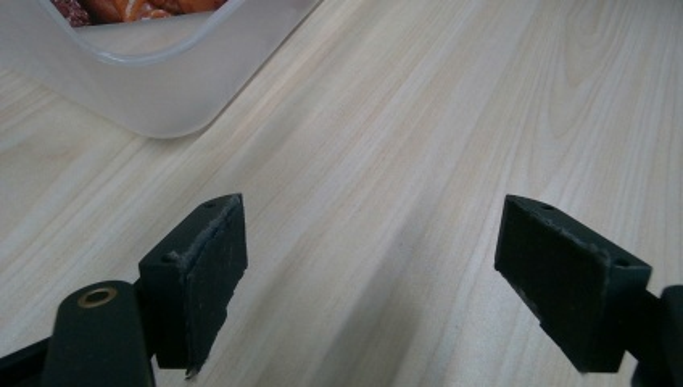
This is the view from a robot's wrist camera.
Length of the straight line joining the spot at (149, 144) and the spot at (511, 168)? Give it in m. No need to be exact. 0.16
Length of the straight line joining the spot at (282, 216) and the spot at (206, 174)? Give it in m. No need to be exact. 0.04
Length of the straight line joining the spot at (276, 113) and the spot at (432, 171)? Give it in m. No need to be exact. 0.08
What depth would a depth sensor at the camera report for the spot at (432, 171)? Give it in m. No need to be exact. 0.16
Estimate the camera's range to the spot at (206, 174). Give it in m. No need to be exact. 0.14
Compare the depth of the spot at (511, 168) and the spot at (282, 216). Which is farther? spot at (511, 168)
Camera-to-spot at (276, 113) range? Give it in m. No need to be exact. 0.16
Estimate how far from the lens the spot at (74, 142) is. Give it in m. No need to be exact. 0.14
